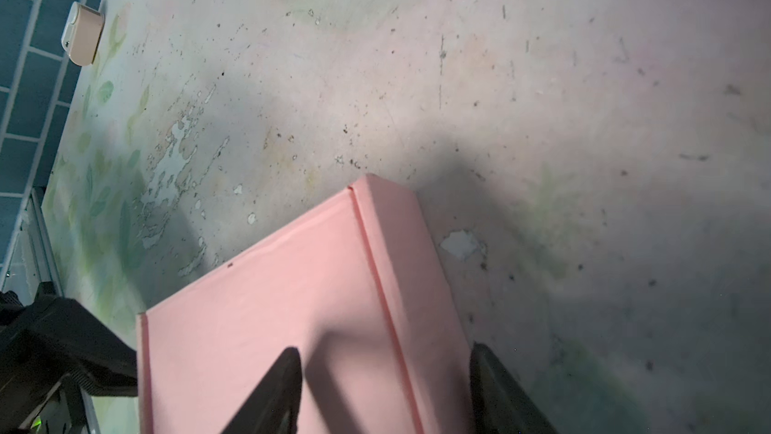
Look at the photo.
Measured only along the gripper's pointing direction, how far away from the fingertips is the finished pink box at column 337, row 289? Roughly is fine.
Close to 0.01 metres.
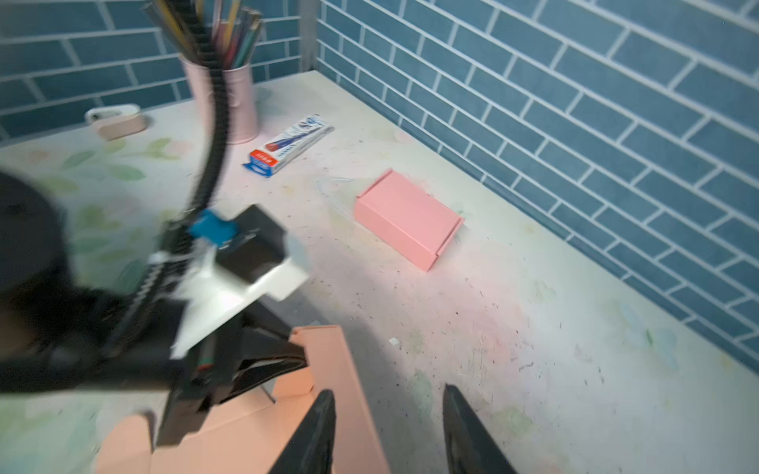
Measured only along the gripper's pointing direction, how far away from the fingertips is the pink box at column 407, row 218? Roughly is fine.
Close to 0.33 metres.
